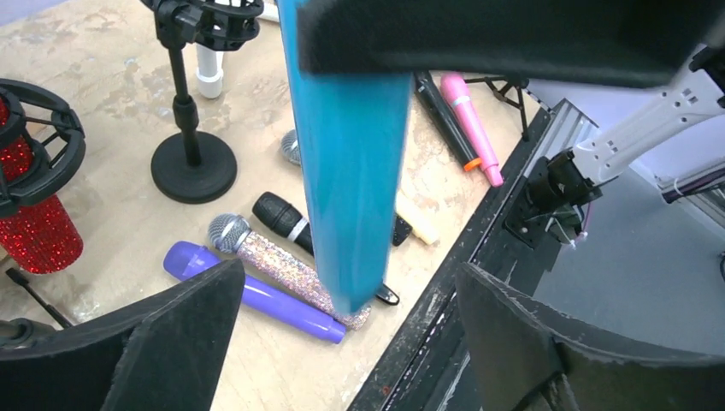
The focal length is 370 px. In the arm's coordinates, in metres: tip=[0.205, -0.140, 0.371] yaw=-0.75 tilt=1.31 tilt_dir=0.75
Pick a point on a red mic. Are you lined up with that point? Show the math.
Red mic: at (41, 241)
Spot straight below the gripper: (348, 268)
Gap right in the picture ≈ -0.179 m
Gap up in the picture ≈ 0.042 m
Picture right, in the arm's axes = (cos(yaw), sin(yaw)) = (cos(-0.75), sin(-0.75)) = (0.732, -0.682)
Picture up, in the arm's axes = (-sin(yaw), cos(yaw)) = (0.682, 0.732)
Move = gap right × picture right + gap up × picture up = -0.179 × (0.732, -0.682) + 0.042 × (0.682, 0.732) = (-0.102, 0.153) m
Target = tip + move = (0.205, -0.140) + (-0.102, 0.153) = (0.103, 0.013) m
Length of the move = √((-0.102)² + 0.153²) = 0.184 m
Lined up (within 0.02 m)? 0.184 ≥ 0.02, so no
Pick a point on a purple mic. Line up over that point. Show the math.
Purple mic: at (190, 259)
Spot straight below the gripper: (348, 268)
Gap right in the picture ≈ -0.120 m
Gap up in the picture ≈ 0.092 m
Picture right, in the arm's axes = (cos(yaw), sin(yaw)) = (cos(-0.75), sin(-0.75)) = (0.732, -0.682)
Picture up, in the arm's axes = (-sin(yaw), cos(yaw)) = (0.682, 0.732)
Move = gap right × picture right + gap up × picture up = -0.120 × (0.732, -0.682) + 0.092 × (0.682, 0.732) = (-0.025, 0.149) m
Target = tip + move = (0.205, -0.140) + (-0.025, 0.149) = (0.180, 0.009) m
Length of the move = √((-0.025)² + 0.149²) = 0.151 m
Lined up before moving (within 0.02 m)? 0.151 ≥ 0.02, so no
